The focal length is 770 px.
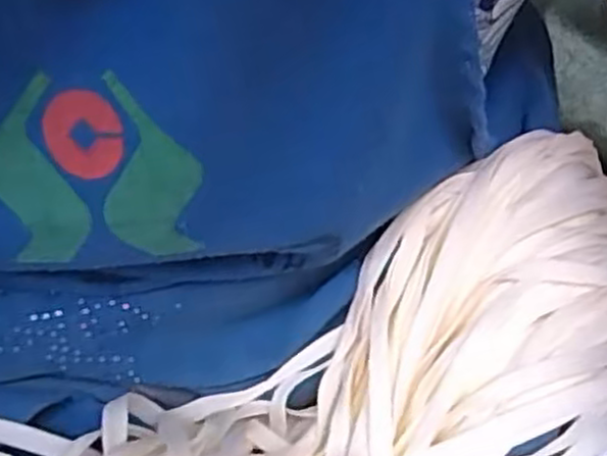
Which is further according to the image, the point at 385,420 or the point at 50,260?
the point at 385,420

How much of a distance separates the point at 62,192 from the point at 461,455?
0.546ft

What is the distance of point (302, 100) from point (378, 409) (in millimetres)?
126

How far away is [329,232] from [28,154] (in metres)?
0.098

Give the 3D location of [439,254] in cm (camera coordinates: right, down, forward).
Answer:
(5.2, 1.0, 29.3)

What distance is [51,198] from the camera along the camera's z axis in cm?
23.9

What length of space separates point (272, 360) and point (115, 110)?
0.133 meters

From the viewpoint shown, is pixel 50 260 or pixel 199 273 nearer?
pixel 50 260

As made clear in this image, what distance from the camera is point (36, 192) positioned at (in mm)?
240

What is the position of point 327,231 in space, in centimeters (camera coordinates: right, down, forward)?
(0.9, 0.1, 26.5)

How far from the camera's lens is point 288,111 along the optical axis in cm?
22.4

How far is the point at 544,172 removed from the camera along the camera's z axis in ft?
1.004

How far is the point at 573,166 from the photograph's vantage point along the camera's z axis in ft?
1.026

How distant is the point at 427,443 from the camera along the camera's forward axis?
0.281 meters

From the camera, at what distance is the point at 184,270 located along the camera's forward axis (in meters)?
0.285

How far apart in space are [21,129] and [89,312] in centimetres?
7.8

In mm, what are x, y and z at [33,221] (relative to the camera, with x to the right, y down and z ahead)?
(-83, -1, 243)

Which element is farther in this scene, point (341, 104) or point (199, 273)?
point (199, 273)

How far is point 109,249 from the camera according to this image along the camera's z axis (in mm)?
245

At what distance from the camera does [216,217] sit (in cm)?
23.9

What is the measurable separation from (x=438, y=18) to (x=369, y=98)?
0.098 ft
